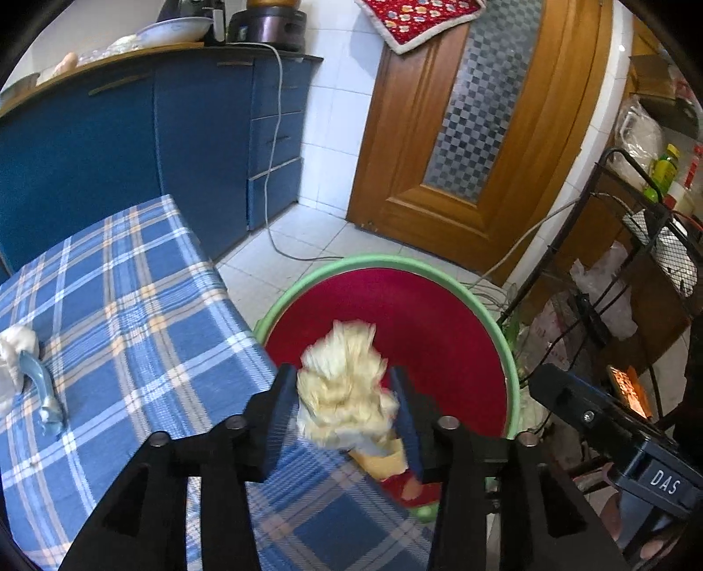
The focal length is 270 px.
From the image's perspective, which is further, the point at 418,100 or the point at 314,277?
the point at 418,100

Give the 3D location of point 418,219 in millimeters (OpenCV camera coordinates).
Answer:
(323, -358, 1135)

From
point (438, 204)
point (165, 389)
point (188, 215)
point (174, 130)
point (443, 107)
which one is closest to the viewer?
point (165, 389)

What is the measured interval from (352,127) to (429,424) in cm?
122.7

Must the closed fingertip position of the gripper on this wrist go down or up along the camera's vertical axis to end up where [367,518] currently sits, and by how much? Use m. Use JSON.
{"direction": "down", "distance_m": 0.078}

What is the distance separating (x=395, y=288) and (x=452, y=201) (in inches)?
36.71

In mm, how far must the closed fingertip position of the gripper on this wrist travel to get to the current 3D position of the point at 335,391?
25

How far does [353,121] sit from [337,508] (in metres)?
1.248

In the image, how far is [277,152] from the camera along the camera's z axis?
98.1 cm

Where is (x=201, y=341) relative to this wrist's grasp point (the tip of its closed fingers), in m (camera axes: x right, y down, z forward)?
(-0.096, -0.008, 0.031)

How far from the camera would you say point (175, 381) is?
0.138 m

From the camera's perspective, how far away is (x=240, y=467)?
0.198 ft

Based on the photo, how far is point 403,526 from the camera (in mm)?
104

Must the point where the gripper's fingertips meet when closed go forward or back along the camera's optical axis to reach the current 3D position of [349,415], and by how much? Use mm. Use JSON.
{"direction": "back", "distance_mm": 30}

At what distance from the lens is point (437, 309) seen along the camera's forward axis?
0.958 ft

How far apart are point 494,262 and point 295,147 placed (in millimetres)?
1073

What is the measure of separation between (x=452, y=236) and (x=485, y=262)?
0.210 meters

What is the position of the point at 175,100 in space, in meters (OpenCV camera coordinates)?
(-0.425, -0.499, 0.436)

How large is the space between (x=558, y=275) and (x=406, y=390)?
524 mm

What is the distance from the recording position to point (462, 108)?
761mm

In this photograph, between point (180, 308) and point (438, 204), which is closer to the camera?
point (180, 308)

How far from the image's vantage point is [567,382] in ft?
0.289

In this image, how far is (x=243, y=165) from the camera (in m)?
0.840

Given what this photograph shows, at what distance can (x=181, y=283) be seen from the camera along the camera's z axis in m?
0.191

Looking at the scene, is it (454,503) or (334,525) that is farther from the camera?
(334,525)

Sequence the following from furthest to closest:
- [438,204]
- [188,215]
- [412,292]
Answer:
[438,204]
[188,215]
[412,292]

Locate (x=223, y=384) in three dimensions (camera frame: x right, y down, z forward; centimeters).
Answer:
(-7.3, 5.0, 14.5)
